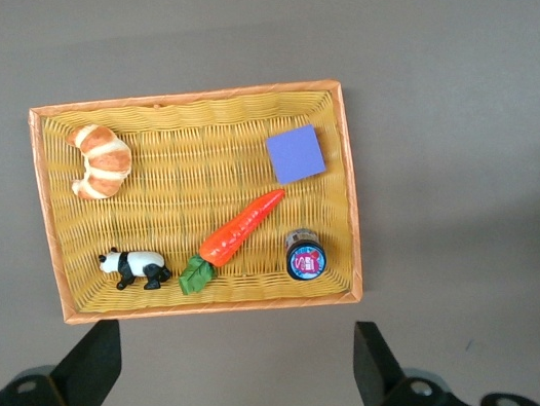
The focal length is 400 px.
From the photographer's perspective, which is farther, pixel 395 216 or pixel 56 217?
pixel 395 216

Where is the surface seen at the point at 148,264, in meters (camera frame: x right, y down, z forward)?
(-0.165, 0.083, 0.538)

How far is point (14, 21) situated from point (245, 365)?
0.59m

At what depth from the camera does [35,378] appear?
10.9cm

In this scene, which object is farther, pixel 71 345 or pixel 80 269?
pixel 71 345

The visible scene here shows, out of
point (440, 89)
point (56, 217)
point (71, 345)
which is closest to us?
point (56, 217)

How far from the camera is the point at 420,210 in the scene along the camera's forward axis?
1.869 feet

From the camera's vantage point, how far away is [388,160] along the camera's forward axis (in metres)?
0.56

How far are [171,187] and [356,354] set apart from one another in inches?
17.74

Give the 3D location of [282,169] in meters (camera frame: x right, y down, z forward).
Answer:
(0.016, -0.042, 0.494)

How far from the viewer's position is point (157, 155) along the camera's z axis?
0.55m

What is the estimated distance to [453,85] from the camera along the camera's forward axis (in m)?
0.55

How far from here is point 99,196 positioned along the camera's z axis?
52.2 centimetres

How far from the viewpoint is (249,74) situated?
0.54 metres

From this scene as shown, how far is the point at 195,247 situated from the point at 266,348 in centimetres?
18.5

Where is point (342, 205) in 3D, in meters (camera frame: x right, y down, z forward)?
(0.093, 0.002, 0.514)

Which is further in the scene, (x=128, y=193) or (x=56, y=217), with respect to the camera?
(x=128, y=193)

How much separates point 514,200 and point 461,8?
278 millimetres

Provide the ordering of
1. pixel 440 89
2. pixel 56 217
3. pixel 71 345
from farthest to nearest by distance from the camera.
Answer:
pixel 71 345 > pixel 440 89 > pixel 56 217

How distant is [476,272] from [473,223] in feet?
0.24

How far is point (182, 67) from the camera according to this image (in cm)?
54.2

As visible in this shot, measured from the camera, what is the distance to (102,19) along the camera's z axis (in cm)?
53.3

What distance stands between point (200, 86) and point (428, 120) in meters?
0.32
